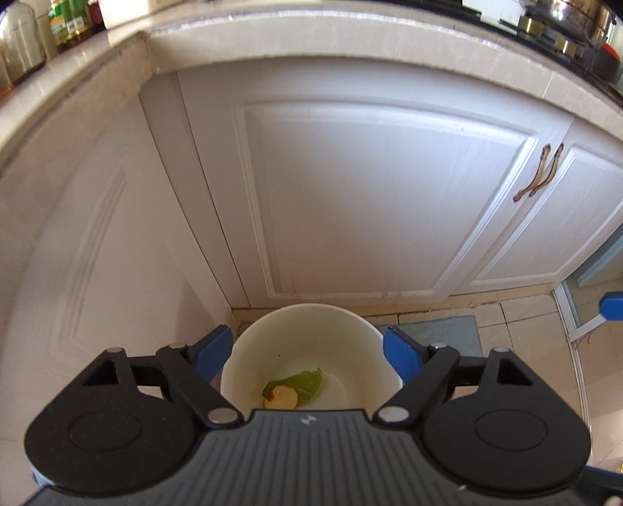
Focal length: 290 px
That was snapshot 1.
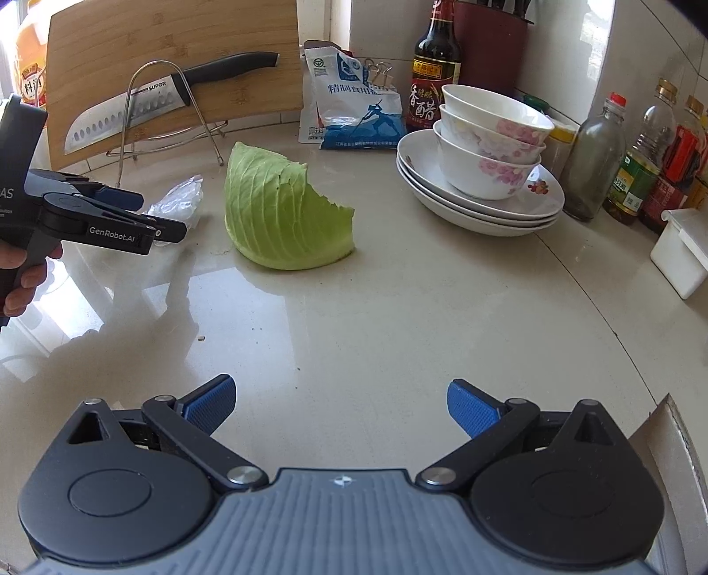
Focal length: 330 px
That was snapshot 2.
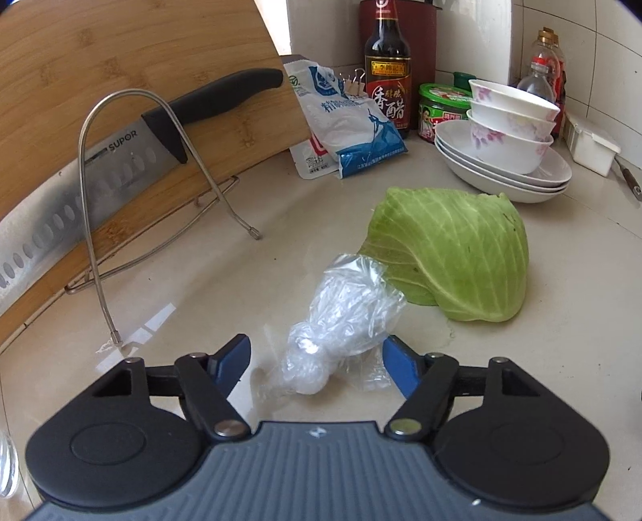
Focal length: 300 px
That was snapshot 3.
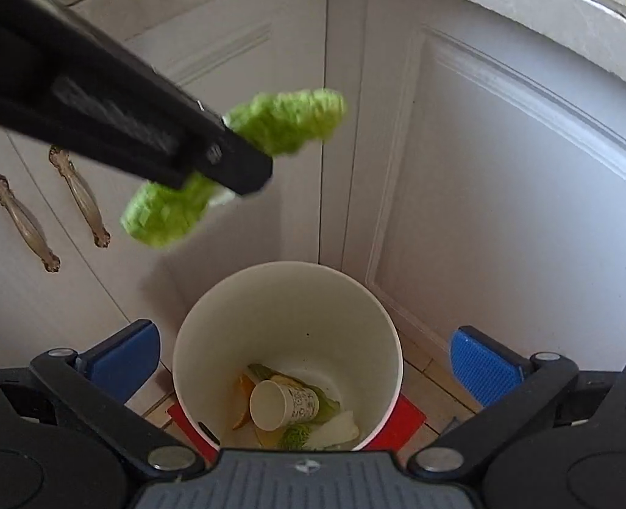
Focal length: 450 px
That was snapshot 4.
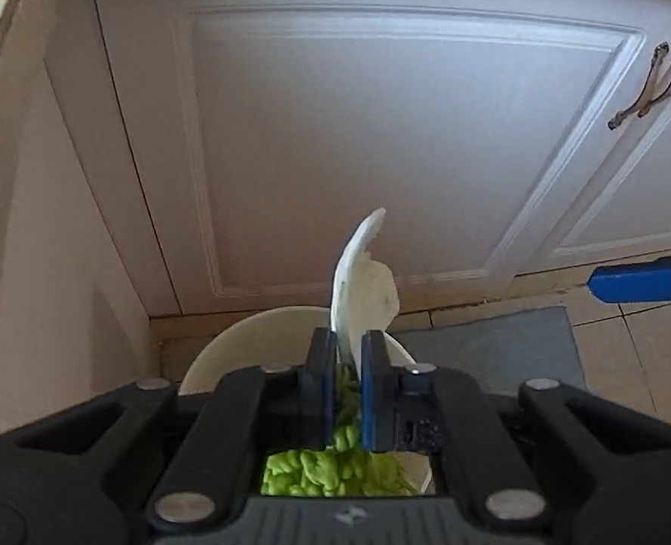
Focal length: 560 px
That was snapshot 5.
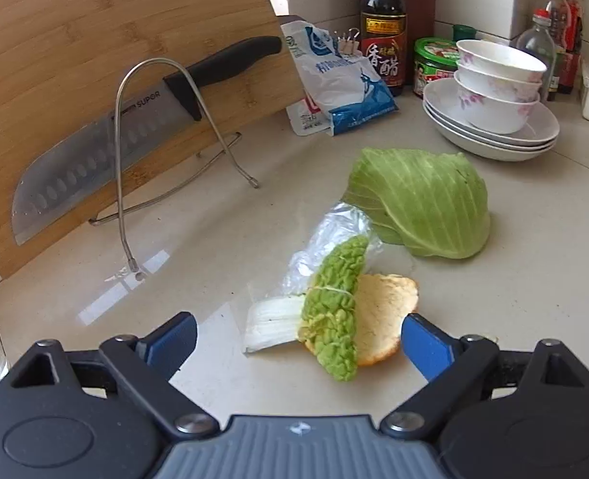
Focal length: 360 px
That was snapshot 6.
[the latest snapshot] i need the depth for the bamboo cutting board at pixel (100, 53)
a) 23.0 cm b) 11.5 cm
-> a)
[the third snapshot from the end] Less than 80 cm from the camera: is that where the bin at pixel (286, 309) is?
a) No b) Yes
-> b)
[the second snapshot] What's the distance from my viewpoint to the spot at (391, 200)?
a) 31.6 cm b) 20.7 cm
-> a)
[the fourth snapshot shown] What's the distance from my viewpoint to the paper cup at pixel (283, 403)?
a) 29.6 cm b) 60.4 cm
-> b)
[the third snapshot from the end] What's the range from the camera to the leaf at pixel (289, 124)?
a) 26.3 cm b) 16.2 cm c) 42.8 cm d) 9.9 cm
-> b)
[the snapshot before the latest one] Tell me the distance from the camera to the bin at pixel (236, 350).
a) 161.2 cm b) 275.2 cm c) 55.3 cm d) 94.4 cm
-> c)
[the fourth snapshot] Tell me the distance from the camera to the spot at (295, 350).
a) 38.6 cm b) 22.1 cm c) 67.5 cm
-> c)
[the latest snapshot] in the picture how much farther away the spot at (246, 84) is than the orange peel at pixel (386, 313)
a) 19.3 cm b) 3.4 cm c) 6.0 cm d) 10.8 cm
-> d)
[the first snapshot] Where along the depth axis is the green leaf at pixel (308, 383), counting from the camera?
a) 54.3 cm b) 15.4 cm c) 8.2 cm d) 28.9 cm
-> a)
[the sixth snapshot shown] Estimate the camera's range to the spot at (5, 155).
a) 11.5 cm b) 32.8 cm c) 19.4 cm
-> c)
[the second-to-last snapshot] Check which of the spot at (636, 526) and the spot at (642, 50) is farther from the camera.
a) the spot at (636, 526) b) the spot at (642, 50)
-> b)
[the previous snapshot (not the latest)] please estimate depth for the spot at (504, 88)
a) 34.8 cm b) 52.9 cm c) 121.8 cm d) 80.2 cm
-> b)
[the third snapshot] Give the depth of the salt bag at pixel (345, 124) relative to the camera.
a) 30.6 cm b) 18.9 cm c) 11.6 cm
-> a)
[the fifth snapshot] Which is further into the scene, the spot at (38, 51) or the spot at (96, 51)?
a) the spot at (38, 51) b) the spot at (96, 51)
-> b)
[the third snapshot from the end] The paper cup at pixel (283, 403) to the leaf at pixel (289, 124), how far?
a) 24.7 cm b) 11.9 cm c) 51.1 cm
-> c)
